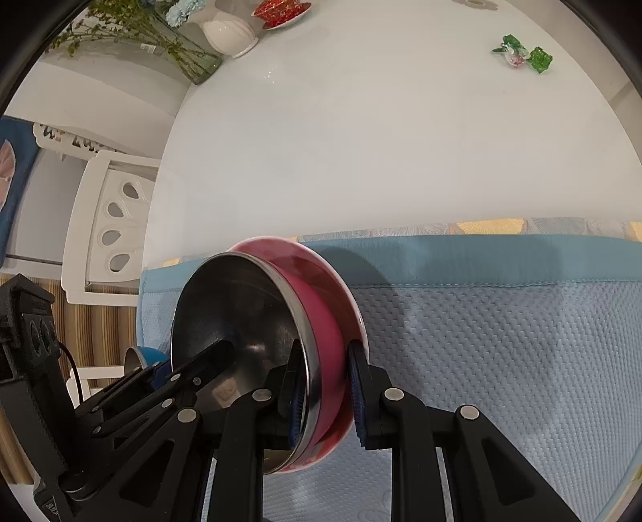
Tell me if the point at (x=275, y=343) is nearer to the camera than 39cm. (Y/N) Y.
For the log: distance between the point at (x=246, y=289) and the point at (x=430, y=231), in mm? 135mm.
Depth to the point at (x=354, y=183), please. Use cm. 20.0cm.
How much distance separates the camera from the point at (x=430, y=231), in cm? 16.5cm.
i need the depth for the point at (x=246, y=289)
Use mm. 155mm.
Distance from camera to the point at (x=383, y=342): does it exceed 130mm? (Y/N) Y.
